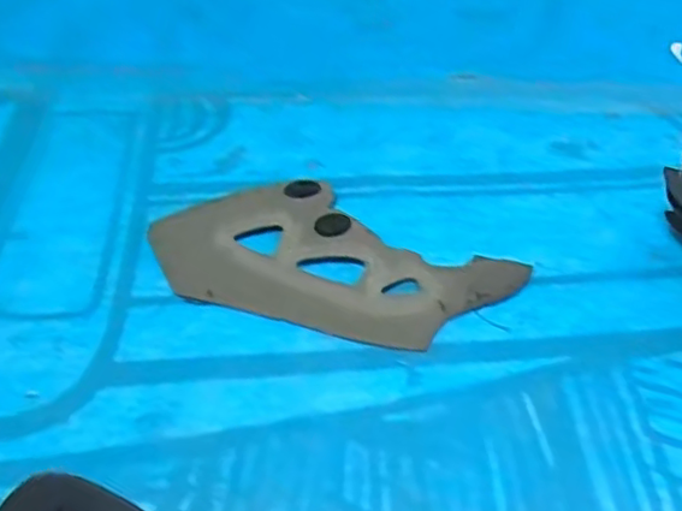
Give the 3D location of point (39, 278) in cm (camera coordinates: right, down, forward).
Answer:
(-17.5, 1.3, 42.0)

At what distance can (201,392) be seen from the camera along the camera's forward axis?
1.195ft

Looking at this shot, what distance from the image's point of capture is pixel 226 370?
37.4cm

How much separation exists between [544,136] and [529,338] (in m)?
0.207

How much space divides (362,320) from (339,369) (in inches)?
1.43

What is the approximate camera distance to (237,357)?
1.249 ft

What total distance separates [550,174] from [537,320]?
139 millimetres

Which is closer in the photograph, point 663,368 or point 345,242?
point 663,368

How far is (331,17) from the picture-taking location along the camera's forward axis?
26.90 inches

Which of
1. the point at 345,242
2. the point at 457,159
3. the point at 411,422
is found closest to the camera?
the point at 411,422

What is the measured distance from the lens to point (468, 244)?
45.1 cm

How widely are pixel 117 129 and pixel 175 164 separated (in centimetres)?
6.5

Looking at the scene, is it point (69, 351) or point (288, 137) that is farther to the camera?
point (288, 137)

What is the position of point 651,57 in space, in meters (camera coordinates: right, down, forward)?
(0.280, -0.179, 0.653)

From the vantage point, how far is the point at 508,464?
33.9cm

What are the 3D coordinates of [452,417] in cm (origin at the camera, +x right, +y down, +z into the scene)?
(5.5, 8.0, 35.6)

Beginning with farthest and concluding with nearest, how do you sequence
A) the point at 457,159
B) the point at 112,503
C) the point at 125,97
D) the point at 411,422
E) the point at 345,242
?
the point at 125,97 → the point at 457,159 → the point at 345,242 → the point at 411,422 → the point at 112,503

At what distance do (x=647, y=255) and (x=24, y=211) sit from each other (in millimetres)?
396

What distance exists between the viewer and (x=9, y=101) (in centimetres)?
56.7

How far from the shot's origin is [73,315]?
1.318 ft

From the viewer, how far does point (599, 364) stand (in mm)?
387
